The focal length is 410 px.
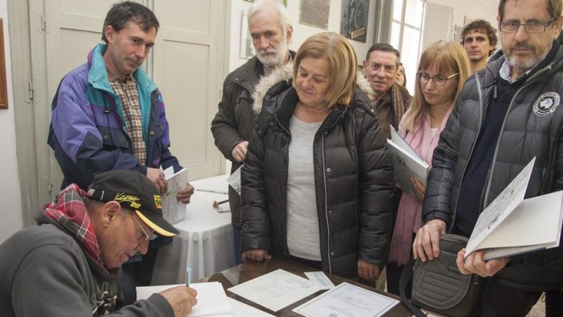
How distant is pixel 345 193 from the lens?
1473mm

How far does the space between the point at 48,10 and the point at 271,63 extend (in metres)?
1.22

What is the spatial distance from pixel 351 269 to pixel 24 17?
201 centimetres

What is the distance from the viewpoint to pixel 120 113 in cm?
183

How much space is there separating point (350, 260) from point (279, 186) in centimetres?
38

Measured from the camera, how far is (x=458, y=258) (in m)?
0.99

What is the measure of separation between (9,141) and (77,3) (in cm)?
84

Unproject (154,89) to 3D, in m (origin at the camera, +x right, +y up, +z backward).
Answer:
(-0.61, 0.33, -2.02)

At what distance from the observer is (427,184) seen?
1418 mm

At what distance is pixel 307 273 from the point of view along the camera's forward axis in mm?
1390

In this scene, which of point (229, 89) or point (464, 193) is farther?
point (229, 89)

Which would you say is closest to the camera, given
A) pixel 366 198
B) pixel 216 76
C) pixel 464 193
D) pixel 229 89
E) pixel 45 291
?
pixel 45 291

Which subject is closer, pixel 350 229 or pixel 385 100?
pixel 350 229

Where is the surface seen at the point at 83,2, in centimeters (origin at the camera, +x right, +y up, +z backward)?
(-111, 88, -238)

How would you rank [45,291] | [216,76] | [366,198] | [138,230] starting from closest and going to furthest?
1. [45,291]
2. [138,230]
3. [366,198]
4. [216,76]

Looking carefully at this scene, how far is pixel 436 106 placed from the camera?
1780 mm

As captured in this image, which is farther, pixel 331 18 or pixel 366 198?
pixel 331 18

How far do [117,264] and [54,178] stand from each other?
5.08 ft

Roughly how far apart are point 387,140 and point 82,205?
1.07 meters

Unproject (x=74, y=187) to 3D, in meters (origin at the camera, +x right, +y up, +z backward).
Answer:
(-0.50, -0.07, -1.02)

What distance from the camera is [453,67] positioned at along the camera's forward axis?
5.54ft

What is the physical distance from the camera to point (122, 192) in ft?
3.37

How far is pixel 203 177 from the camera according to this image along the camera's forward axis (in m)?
3.38
